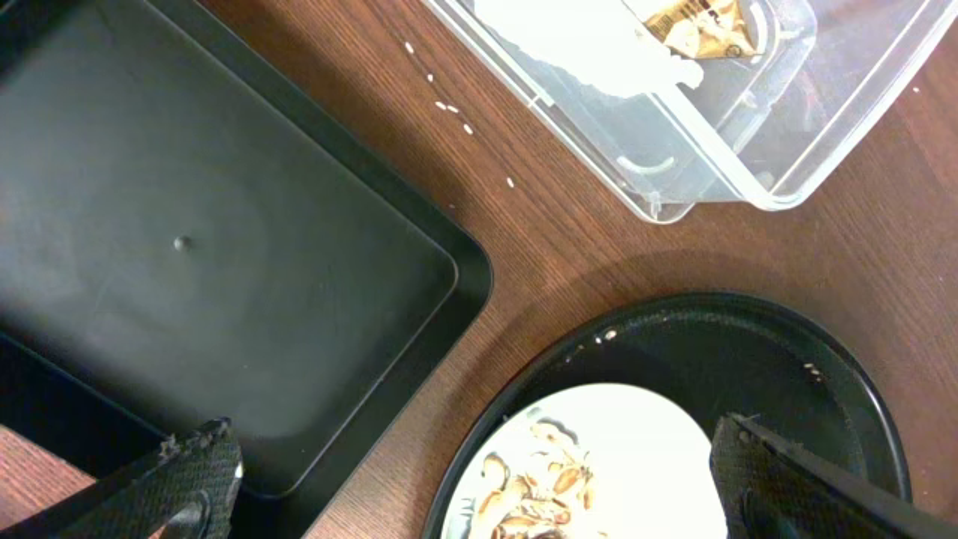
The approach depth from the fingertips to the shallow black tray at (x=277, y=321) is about 14.9 centimeters.
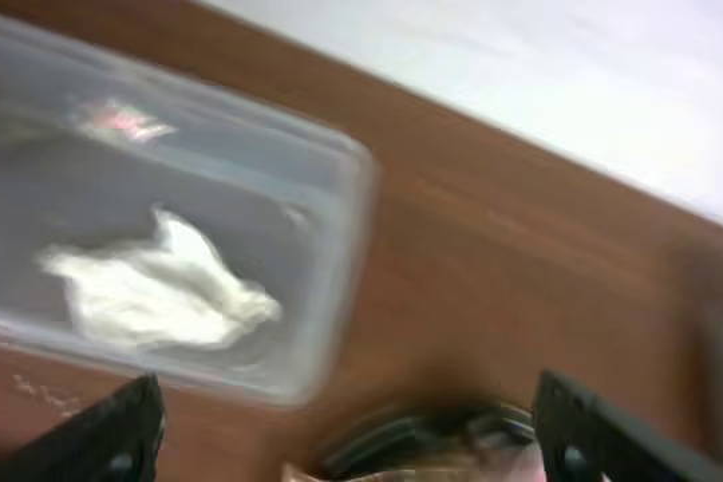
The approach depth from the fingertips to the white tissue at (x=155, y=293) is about 18.4 centimeters.
